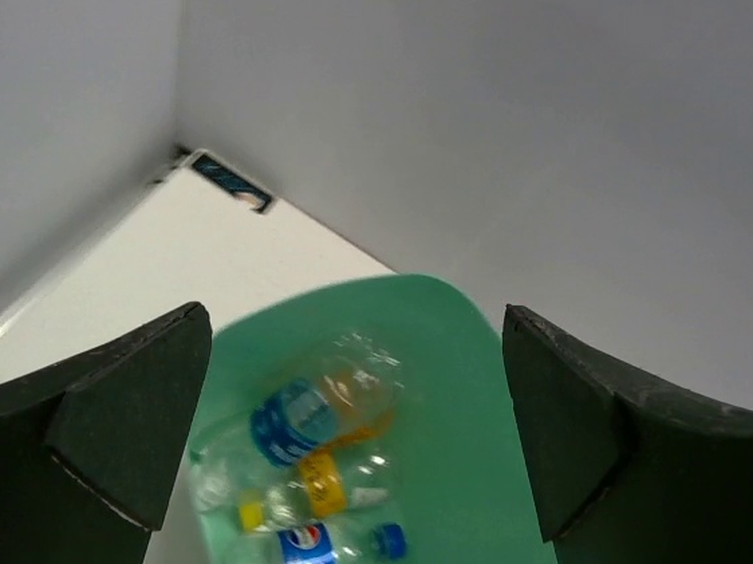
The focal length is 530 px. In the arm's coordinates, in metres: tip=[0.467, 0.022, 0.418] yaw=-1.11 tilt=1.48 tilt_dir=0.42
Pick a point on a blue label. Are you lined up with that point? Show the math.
Blue label: pixel (295, 419)
Spot straight below the gripper: (201, 506)
Error right in the picture ~ 0.046 m
Error up in the picture ~ 0.046 m
Picture right, in the arm's axes = (cos(yaw), sin(yaw)) = (cos(-1.11), sin(-1.11)) = (0.445, -0.896)
Picture up, in the arm's axes = (-sin(yaw), cos(yaw)) = (0.896, 0.445)
Move = error right * picture right + error up * picture up = 0.046 * (0.445, -0.896) + 0.046 * (0.896, 0.445) = (0.062, -0.021) m
New position = tip + move = (0.467, 0.022) + (0.062, -0.021) = (0.529, 0.001) m
Length of the move = sqrt(0.062**2 + (-0.021)**2) = 0.065 m
Lined up (within 0.02 m)? 0.065 >= 0.02, so no
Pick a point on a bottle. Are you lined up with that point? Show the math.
Bottle: pixel (331, 547)
Spot straight below the gripper: (201, 506)
Error right in the picture ~ 0.117 m
Error up in the picture ~ -0.027 m
Picture right, in the arm's axes = (cos(yaw), sin(yaw)) = (cos(-1.11), sin(-1.11)) = (0.445, -0.896)
Picture up, in the arm's axes = (-sin(yaw), cos(yaw)) = (0.896, 0.445)
Move = error right * picture right + error up * picture up = 0.117 * (0.445, -0.896) + (-0.027) * (0.896, 0.445) = (0.028, -0.117) m
New position = tip + move = (0.467, 0.022) + (0.028, -0.117) = (0.495, -0.095) m
Length of the move = sqrt(0.028**2 + (-0.117)**2) = 0.120 m
Lined up (within 0.02 m)? 0.120 >= 0.02, so no
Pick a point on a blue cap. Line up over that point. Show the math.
Blue cap: pixel (390, 539)
Spot straight below the gripper: (201, 506)
Error right in the picture ~ 0.169 m
Error up in the picture ~ -0.020 m
Picture right, in the arm's axes = (cos(yaw), sin(yaw)) = (cos(-1.11), sin(-1.11)) = (0.445, -0.896)
Picture up, in the arm's axes = (-sin(yaw), cos(yaw)) = (0.896, 0.445)
Move = error right * picture right + error up * picture up = 0.169 * (0.445, -0.896) + (-0.020) * (0.896, 0.445) = (0.057, -0.160) m
New position = tip + move = (0.467, 0.022) + (0.057, -0.160) = (0.524, -0.138) m
Length of the move = sqrt(0.057**2 + (-0.160)**2) = 0.170 m
Lined up before moving (within 0.02 m)? 0.170 >= 0.02, so no
